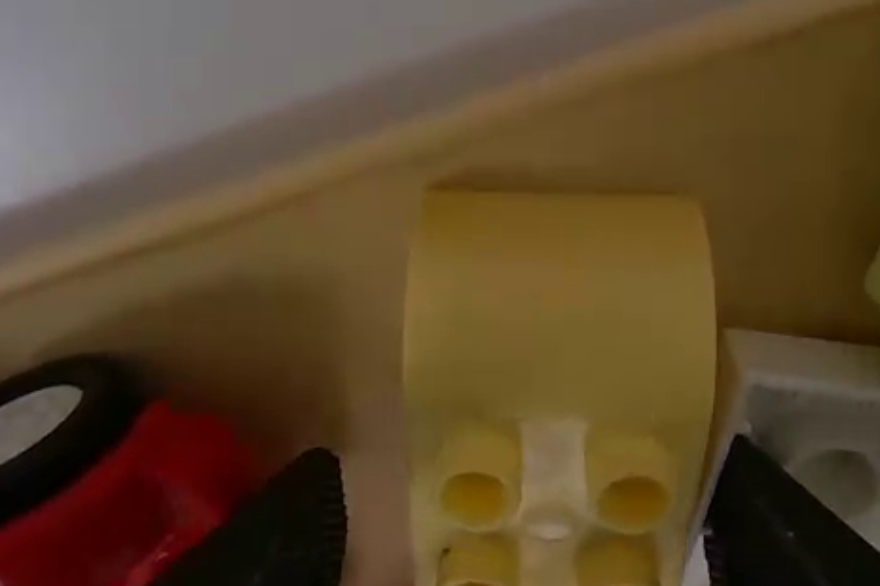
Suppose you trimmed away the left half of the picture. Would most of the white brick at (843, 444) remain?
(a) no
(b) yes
b
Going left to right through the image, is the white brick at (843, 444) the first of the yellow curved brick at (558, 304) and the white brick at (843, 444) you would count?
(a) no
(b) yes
a
